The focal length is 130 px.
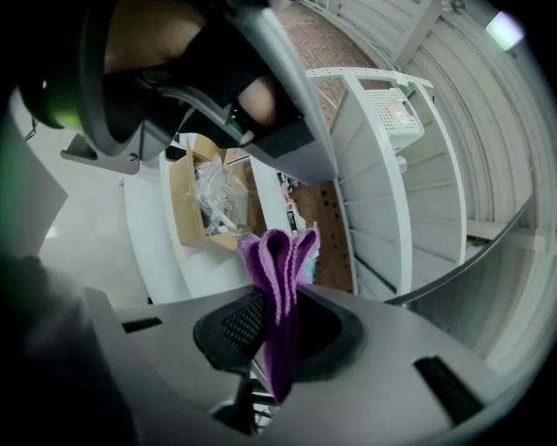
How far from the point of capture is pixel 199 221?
0.397m

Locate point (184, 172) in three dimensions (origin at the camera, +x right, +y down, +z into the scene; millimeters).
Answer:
(-349, -180, 395)

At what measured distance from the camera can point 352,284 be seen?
3.437 feet

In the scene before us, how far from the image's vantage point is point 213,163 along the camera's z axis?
460 millimetres

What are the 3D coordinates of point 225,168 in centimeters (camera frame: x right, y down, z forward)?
(-24.8, -23.8, 53.7)

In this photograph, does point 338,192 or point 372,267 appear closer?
point 372,267

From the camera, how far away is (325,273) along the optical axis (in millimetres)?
1078

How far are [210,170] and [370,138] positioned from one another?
0.592 m

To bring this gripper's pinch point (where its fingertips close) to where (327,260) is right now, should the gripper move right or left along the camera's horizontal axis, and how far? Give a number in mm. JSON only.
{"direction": "right", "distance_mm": 402}

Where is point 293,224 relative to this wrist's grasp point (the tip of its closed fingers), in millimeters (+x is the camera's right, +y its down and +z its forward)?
(61, -42, 463)

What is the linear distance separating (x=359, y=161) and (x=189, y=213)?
0.732 m

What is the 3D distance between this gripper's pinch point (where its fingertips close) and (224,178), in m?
0.526

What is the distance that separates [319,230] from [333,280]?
1.617ft

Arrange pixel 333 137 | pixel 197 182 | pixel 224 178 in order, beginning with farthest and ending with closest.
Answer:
pixel 333 137 → pixel 224 178 → pixel 197 182

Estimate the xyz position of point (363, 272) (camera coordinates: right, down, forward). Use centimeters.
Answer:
(59.8, 36.9, 83.1)

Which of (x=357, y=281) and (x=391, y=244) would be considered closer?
(x=391, y=244)

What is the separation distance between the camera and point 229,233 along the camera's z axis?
19.13 inches

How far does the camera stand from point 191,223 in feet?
1.327

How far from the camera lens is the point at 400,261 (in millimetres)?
370

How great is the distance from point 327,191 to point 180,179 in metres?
0.944

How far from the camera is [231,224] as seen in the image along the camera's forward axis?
49.4 cm

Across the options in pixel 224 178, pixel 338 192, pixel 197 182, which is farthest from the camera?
pixel 338 192

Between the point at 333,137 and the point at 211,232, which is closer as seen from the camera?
the point at 211,232

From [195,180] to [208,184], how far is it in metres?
0.049

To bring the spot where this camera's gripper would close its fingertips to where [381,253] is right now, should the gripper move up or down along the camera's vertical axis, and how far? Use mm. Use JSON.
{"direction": "down", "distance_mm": 103}

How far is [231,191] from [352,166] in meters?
0.613

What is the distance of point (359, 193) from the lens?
24.97 inches
